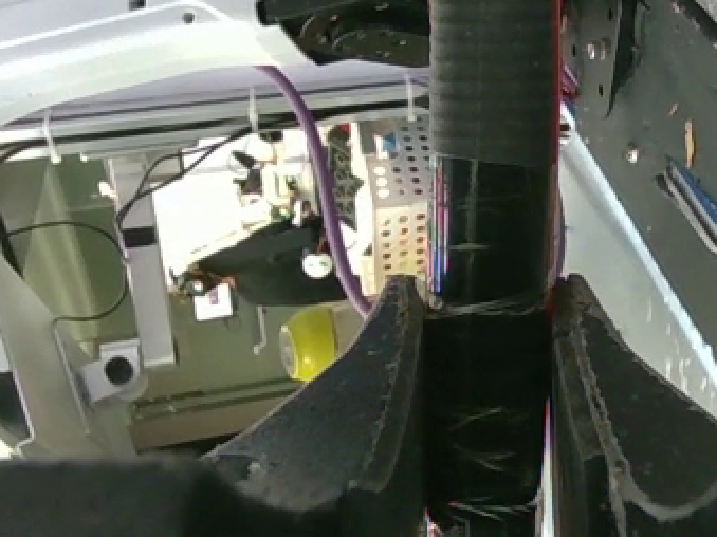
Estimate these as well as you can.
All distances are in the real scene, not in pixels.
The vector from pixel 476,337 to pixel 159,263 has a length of 789 mm.
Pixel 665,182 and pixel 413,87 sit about 507 mm from each other.
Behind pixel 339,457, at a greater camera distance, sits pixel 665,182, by 293 mm.
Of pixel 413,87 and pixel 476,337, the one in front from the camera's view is pixel 476,337.
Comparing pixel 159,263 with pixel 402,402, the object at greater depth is pixel 159,263.
